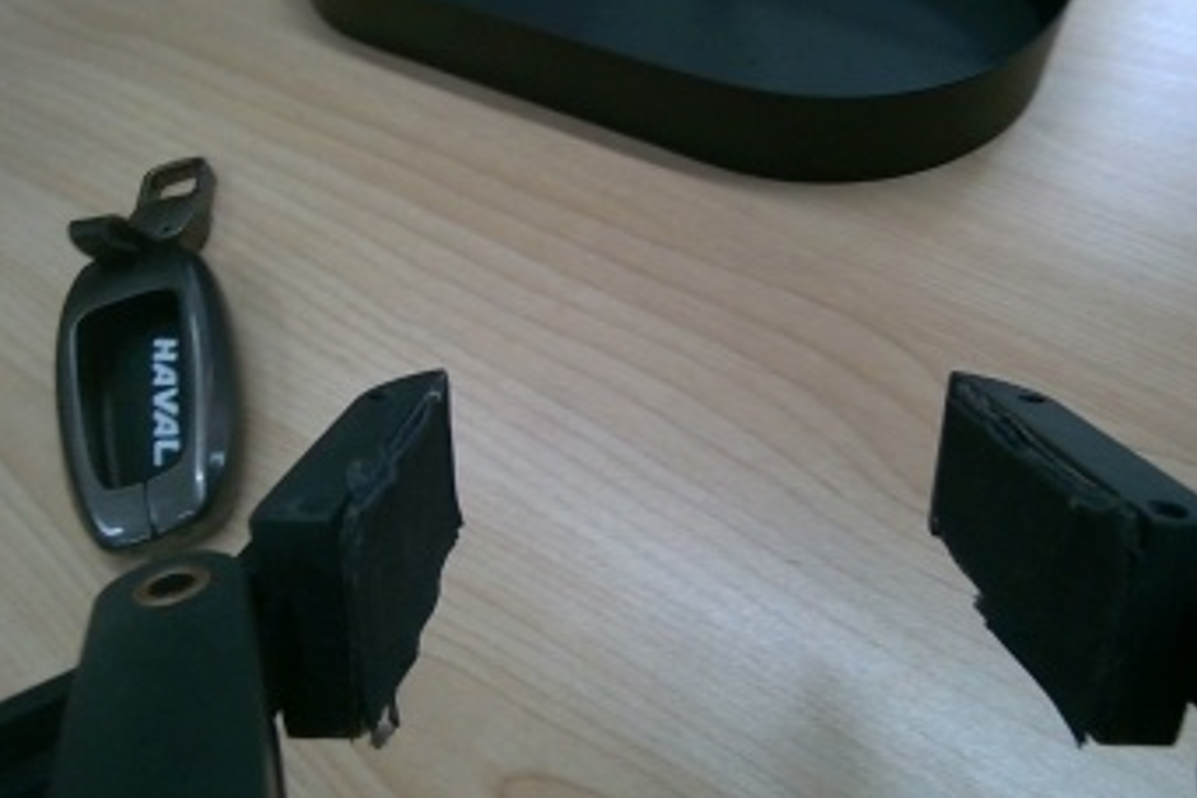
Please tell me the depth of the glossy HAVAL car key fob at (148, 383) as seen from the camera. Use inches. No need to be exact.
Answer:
7
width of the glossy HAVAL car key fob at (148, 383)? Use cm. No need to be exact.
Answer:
4
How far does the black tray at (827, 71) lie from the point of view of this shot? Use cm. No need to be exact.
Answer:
25
